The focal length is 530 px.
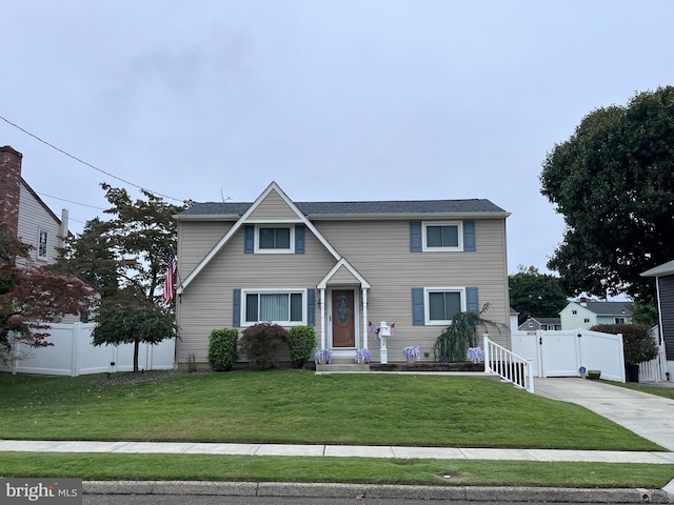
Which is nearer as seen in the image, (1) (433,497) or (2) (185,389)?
(1) (433,497)

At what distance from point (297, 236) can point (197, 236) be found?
12.0 feet

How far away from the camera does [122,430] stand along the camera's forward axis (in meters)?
9.52

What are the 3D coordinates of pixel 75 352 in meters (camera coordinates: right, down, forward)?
(-8.87, 3.41, 17.95)

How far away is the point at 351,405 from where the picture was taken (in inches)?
450

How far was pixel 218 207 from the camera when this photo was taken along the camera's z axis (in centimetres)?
2009

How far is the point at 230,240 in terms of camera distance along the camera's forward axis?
18.4 metres

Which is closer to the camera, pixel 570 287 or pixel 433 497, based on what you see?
pixel 433 497

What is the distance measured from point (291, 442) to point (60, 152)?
16932 mm

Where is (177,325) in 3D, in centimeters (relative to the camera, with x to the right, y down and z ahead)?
(-524, 240, 1739)

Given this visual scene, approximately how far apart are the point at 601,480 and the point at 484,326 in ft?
37.5

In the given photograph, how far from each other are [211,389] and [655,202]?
2181 centimetres

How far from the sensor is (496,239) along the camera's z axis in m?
18.7

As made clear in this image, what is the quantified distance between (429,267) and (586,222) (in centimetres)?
1270

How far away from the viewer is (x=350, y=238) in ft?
61.9

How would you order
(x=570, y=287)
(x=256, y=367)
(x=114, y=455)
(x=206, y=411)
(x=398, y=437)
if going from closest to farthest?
(x=114, y=455) → (x=398, y=437) → (x=206, y=411) → (x=256, y=367) → (x=570, y=287)

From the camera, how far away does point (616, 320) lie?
62.9 m

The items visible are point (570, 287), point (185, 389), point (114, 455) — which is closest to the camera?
point (114, 455)

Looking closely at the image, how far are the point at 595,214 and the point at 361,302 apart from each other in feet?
48.5

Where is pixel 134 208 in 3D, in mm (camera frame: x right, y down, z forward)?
(-10454, -2254, 27328)

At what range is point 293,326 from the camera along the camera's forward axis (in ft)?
58.0

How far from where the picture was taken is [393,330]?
1795 centimetres

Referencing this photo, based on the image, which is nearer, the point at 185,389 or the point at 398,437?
the point at 398,437
